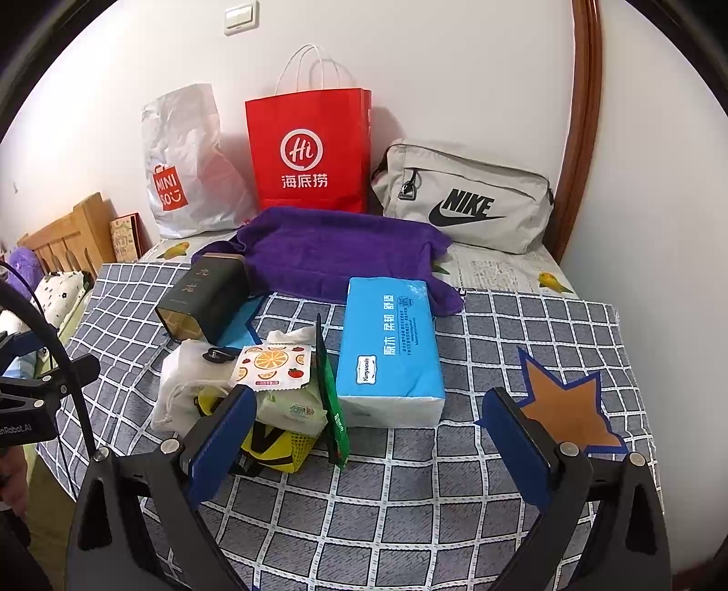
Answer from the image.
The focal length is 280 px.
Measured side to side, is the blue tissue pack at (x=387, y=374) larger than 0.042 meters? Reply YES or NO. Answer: YES
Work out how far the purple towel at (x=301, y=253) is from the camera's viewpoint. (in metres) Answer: Depth: 0.455 meters.
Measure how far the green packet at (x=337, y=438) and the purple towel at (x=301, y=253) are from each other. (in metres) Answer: Close to 0.335 meters.
